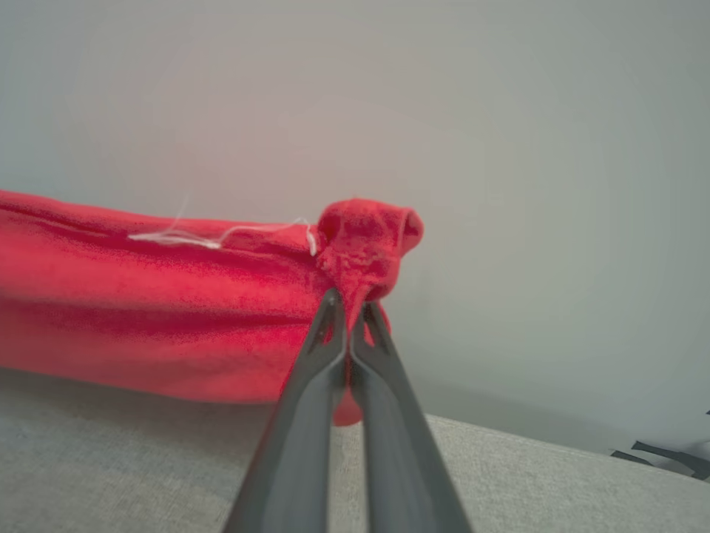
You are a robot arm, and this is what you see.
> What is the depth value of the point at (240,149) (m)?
0.319 meters
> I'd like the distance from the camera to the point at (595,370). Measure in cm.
38.9 centimeters
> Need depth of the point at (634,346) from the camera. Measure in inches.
14.3 inches
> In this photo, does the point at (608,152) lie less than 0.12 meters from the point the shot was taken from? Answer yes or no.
no
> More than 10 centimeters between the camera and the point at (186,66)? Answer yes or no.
yes
